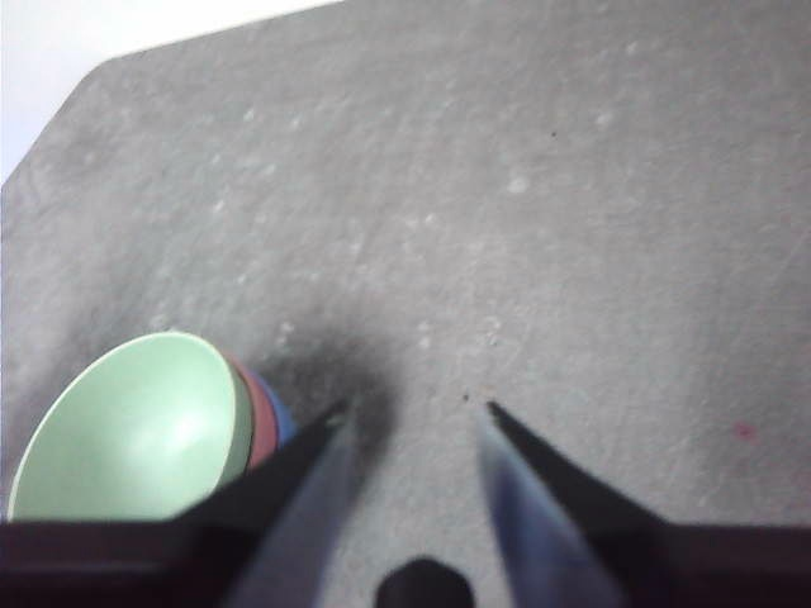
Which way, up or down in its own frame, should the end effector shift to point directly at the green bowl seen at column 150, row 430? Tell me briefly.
The gripper should go down.
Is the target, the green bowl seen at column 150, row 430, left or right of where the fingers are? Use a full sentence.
The green bowl seen at column 150, row 430 lies to the gripper's left.
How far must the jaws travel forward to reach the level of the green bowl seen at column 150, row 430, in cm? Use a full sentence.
Moving straight along its axis, the tool tip reaches the level of the green bowl seen at column 150, row 430 after 19.6cm.
